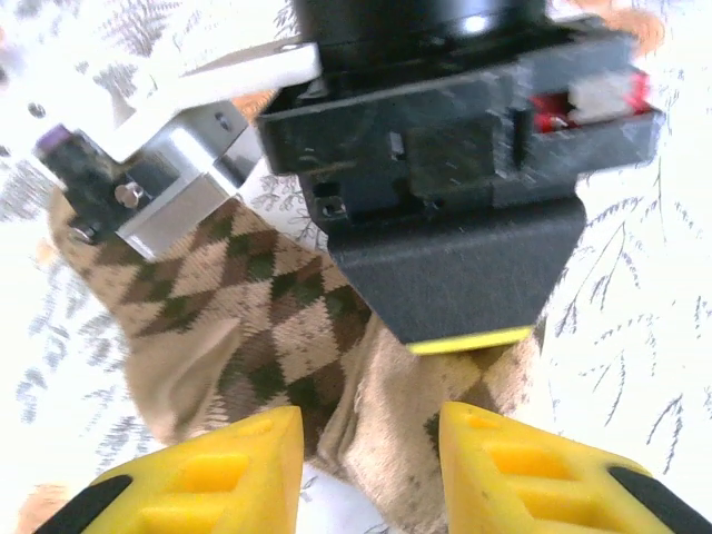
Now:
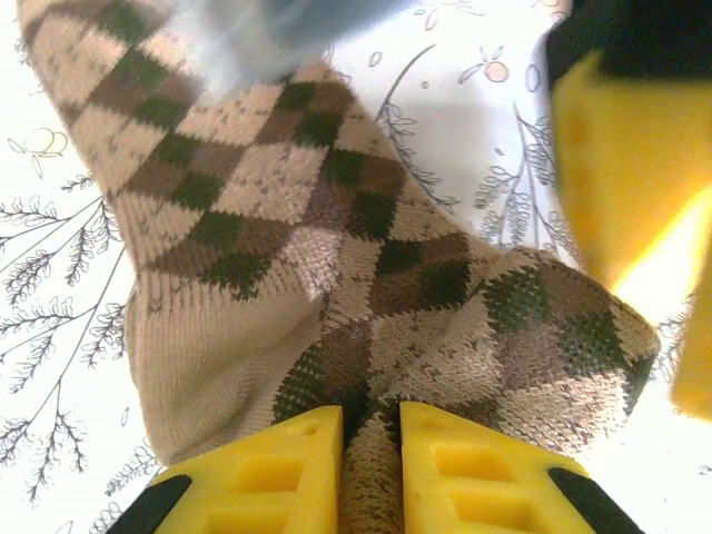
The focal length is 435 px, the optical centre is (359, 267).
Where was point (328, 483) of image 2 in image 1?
on the gripper
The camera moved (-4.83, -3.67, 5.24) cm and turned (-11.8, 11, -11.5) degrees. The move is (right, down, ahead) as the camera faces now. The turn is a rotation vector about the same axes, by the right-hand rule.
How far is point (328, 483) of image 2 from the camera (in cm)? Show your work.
Same point in image 1: it moves with the camera, so can't triangulate
Depth ≈ 6.5 cm
